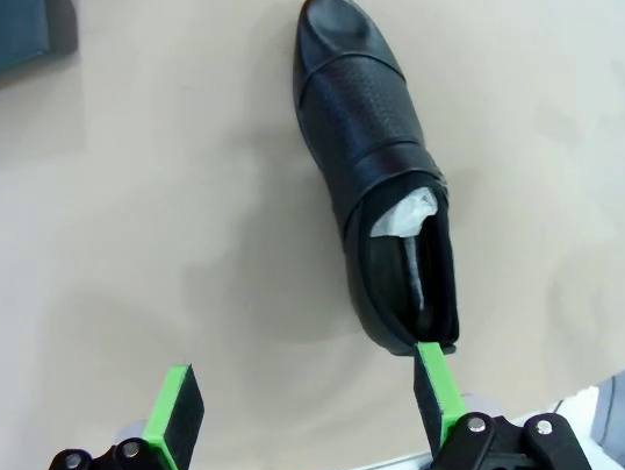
Question: How far is the shoe at pixel (380,194) from me, looking through this camera? No need to be exact. Spell it out.
Answer: Twenty-four centimetres

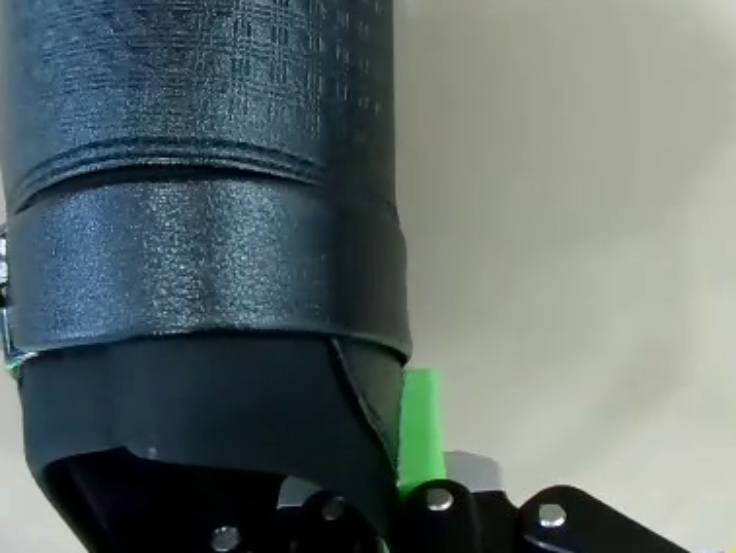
Question: How far is the point at (538,37) from me, looking through this camera? No need to be exact. Spell it out.
Answer: Sixteen centimetres

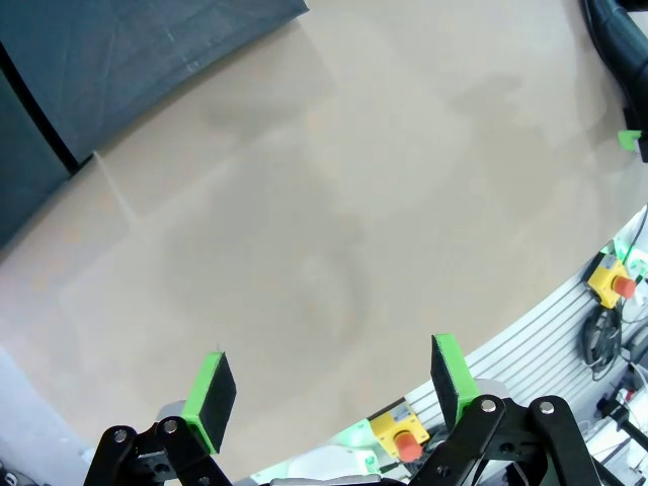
Question: How far is the black stand at pixel (123,62) from me, looking through this camera? No need to be exact. Spell it out.
Answer: Twenty-two centimetres

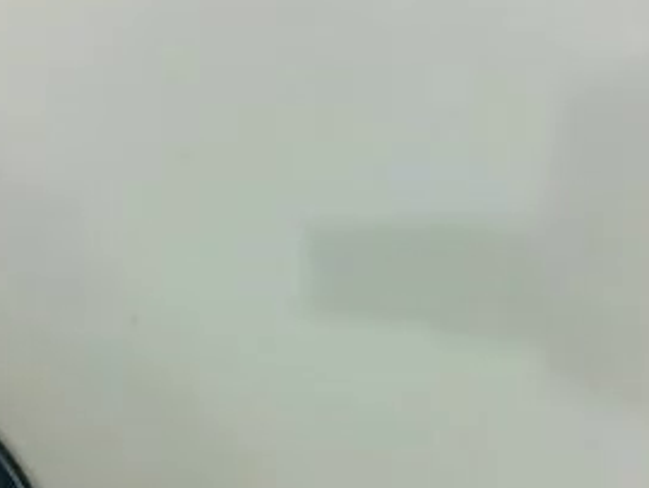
Question: How far is the point at (520,30) from me, looking through this camera? No need to be exact. Spell it out.
Answer: Twenty-five centimetres

